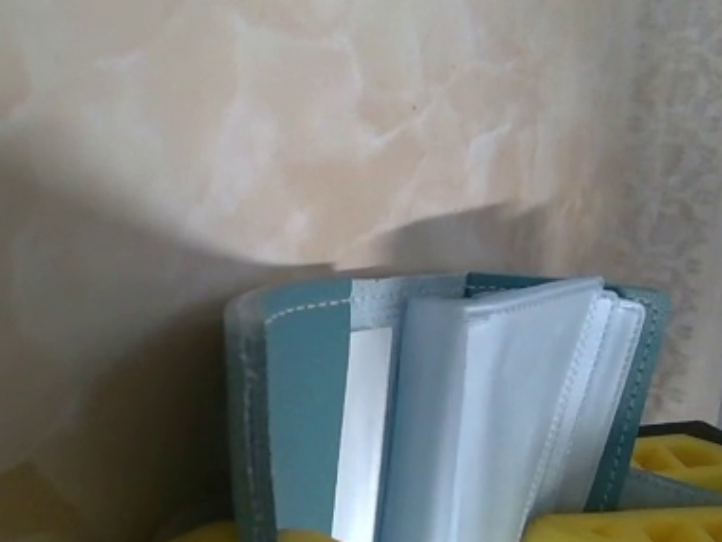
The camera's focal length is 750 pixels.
**I want to know how far point 209,283 is from the camera. Answer in cm. Tell me briefly.**
Approximately 8.7 cm.

**Out of the wallet at 459,400 and point 275,224, which is closer in? Tell me briefly.**
Point 275,224, it seems.

**How much distance separates the camera from point 131,463 (cm)? Tell me briefly.**
Around 8.0 cm.

**Point 67,463 vs point 294,154: is the first one nearer the camera? True or false?**
true

